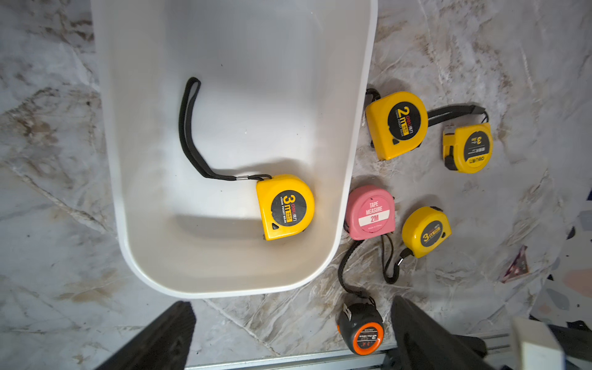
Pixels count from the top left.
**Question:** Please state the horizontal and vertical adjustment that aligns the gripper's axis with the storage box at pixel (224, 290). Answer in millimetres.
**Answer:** 56 left; 56 down

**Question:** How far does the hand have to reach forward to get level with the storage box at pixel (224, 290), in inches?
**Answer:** 2.2

